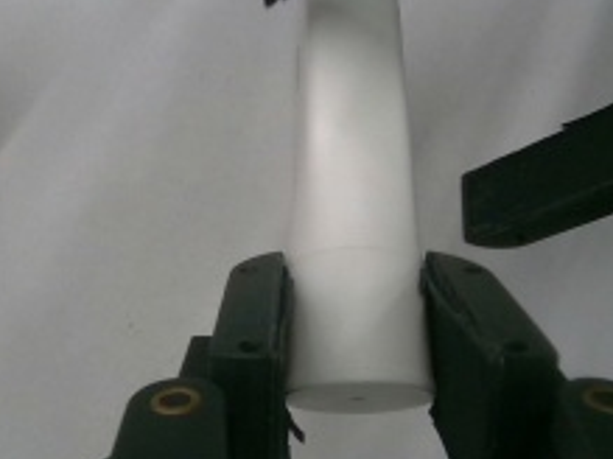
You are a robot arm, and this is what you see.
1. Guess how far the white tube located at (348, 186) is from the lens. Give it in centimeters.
around 8.8 centimeters
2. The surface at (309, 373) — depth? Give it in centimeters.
around 7.8 centimeters
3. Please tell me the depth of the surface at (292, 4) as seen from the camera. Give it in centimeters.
around 21.5 centimeters
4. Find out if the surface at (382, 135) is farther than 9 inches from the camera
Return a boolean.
false
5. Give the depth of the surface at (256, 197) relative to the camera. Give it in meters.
around 0.192 meters
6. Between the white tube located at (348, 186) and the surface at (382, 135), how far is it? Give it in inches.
around 0.4 inches
